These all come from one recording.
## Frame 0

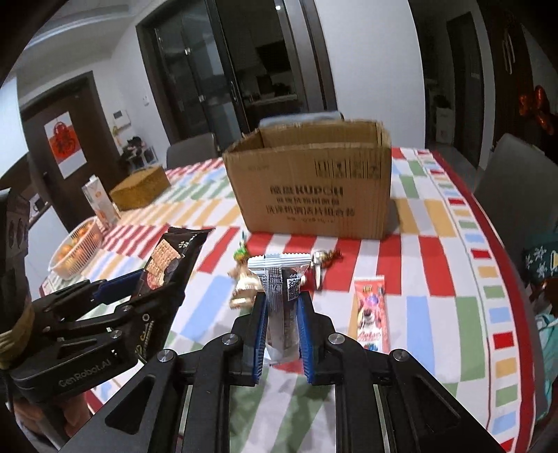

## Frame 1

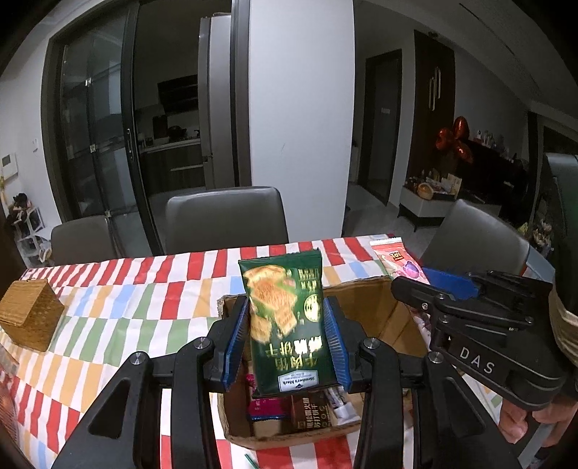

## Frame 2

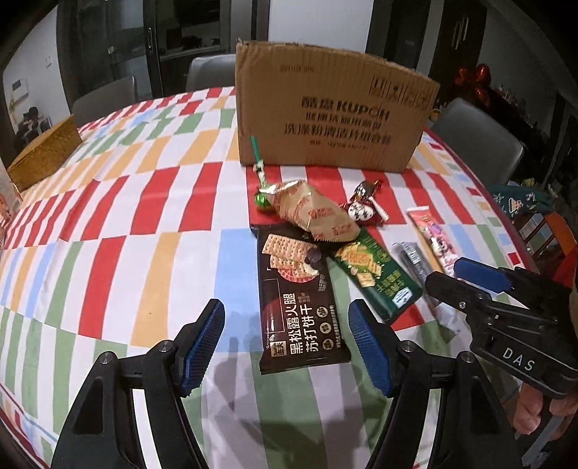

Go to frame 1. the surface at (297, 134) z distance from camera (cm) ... 112.7
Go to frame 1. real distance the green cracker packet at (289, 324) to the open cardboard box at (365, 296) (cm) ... 16.9
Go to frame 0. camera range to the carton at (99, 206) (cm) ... 55.1
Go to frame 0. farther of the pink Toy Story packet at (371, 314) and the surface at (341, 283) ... surface at (341, 283)
